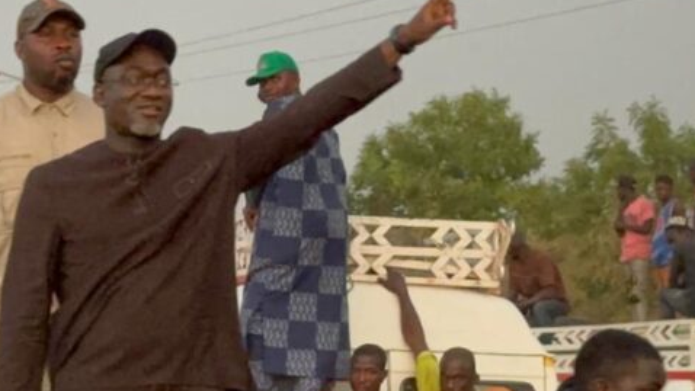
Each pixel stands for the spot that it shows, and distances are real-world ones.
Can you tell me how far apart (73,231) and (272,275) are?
4.23m

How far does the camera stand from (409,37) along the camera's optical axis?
6.17m

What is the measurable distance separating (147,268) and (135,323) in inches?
5.7

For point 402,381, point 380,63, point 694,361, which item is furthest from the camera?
point 694,361

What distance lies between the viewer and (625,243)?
80.6ft

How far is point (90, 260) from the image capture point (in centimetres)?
630

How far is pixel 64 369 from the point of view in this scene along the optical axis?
6.31 meters

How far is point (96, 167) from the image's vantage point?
20.8 ft

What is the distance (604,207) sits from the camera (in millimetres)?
65531

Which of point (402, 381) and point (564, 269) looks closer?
point (402, 381)

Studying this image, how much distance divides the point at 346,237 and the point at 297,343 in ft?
1.92

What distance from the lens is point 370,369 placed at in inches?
452

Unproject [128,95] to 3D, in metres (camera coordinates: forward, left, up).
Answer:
(6.31, 0.53, 0.24)

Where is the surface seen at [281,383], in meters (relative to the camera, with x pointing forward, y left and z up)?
(10.44, 0.27, -0.76)

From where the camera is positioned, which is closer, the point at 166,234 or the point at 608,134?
the point at 166,234

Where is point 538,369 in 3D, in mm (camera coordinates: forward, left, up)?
(15238, -1122, -1025)

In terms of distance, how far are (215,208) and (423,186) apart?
63.0 m

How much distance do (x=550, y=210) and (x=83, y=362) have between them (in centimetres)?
6135

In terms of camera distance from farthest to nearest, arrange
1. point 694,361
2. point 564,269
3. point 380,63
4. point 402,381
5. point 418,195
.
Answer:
point 418,195, point 564,269, point 694,361, point 402,381, point 380,63

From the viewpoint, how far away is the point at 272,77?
34.8ft

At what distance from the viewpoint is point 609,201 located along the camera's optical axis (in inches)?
2563

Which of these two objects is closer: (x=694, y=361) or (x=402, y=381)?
(x=402, y=381)

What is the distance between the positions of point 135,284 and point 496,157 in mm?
64089
